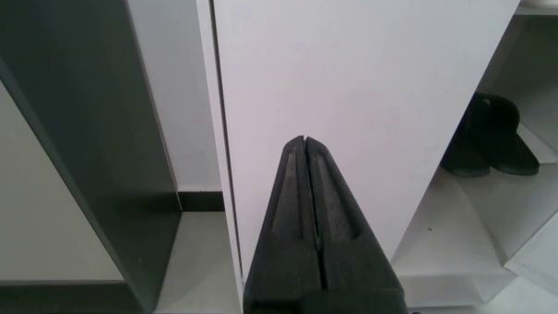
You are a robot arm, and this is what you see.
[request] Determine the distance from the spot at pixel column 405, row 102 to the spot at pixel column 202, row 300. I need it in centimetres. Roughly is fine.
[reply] ~57cm.
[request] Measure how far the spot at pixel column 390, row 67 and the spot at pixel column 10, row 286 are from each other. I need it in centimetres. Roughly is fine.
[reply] ~73cm.
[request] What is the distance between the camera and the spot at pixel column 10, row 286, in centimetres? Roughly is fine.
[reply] ~56cm.
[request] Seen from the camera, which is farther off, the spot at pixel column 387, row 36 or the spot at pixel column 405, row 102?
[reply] The spot at pixel column 405, row 102.
